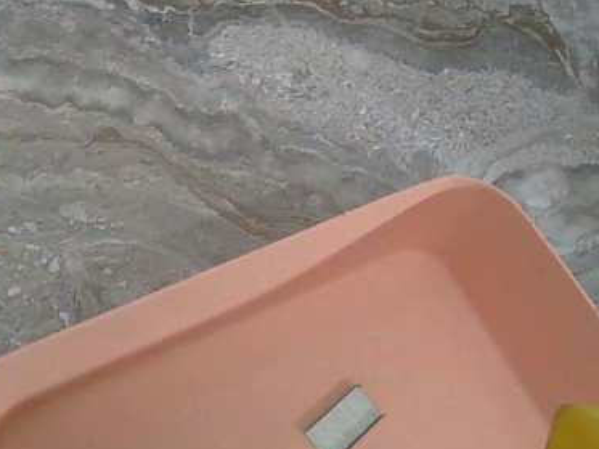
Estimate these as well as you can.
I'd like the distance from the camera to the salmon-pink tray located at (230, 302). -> 20.1 cm.
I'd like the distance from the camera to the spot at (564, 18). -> 31.4 cm.
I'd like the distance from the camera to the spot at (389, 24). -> 28.9 cm.
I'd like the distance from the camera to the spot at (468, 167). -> 26.5 cm.
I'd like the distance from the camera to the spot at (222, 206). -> 23.3 cm.
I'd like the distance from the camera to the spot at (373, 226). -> 20.7 cm.
